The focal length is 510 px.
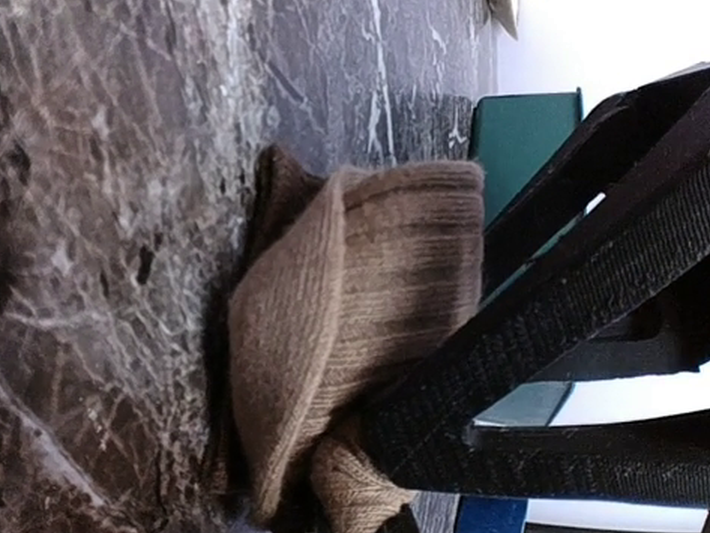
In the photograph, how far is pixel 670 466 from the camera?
0.063 metres

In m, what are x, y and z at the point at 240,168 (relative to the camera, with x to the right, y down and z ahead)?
(-0.020, -0.017, 0.090)

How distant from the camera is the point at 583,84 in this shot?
58.6 cm

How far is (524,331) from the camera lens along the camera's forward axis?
65 mm

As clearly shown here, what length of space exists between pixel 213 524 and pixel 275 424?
32 mm

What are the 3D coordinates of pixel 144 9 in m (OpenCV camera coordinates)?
(-0.029, -0.036, 0.061)

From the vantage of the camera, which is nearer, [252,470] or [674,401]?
[252,470]

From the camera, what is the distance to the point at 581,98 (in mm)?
344

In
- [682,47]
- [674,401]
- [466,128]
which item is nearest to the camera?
[466,128]

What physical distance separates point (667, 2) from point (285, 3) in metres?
0.649

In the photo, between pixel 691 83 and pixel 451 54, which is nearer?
pixel 691 83

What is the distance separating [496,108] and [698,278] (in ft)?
0.975

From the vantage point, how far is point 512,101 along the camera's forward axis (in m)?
0.365

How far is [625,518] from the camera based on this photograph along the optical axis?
2.453ft

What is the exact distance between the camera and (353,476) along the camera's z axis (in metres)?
0.078

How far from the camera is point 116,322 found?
6.4cm

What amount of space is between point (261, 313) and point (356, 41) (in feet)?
0.307

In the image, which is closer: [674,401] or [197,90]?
[197,90]

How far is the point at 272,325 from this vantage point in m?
0.078

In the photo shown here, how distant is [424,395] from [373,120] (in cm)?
10.6

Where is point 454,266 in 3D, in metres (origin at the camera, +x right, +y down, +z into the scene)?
(0.017, 0.000, 0.086)

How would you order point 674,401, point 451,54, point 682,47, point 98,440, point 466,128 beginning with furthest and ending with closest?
1. point 674,401
2. point 682,47
3. point 466,128
4. point 451,54
5. point 98,440
